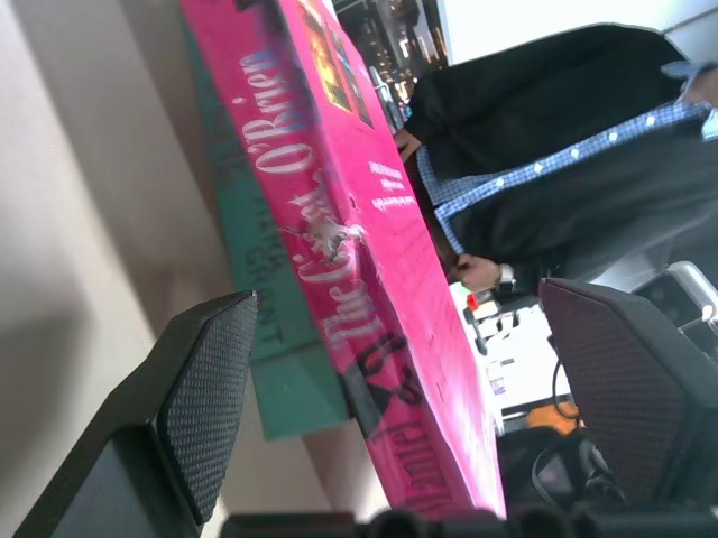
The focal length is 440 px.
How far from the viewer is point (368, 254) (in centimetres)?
10.9

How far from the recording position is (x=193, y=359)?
7.0 centimetres

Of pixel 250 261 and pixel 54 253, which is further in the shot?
pixel 250 261

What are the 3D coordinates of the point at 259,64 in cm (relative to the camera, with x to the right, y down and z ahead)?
(-2.4, -5.0, 10.5)

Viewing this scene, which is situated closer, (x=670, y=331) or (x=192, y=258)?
(x=670, y=331)

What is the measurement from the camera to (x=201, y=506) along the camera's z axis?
0.069 metres

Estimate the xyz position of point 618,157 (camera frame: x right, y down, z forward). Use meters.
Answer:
(0.526, -0.237, 0.893)

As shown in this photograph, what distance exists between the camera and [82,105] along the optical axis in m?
0.116

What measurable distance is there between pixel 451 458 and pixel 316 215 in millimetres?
66

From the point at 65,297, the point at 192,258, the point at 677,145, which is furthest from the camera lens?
the point at 677,145

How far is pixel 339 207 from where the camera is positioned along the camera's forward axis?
4.00 inches

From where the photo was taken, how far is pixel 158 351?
0.235 feet

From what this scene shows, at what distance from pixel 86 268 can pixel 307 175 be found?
2.21 inches

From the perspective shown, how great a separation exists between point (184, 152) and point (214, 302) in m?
0.079

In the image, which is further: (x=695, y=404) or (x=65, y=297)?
(x=65, y=297)

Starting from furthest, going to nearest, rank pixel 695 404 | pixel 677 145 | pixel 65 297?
1. pixel 677 145
2. pixel 65 297
3. pixel 695 404

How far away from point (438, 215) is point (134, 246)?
0.856 metres

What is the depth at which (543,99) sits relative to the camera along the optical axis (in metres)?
0.912

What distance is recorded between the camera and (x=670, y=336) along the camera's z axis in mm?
70

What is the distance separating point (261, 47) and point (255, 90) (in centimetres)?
1.1

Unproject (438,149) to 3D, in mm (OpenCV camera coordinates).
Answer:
(166, -265, 946)

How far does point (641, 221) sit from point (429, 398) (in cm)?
97.8

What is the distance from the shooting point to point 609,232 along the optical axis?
0.907m
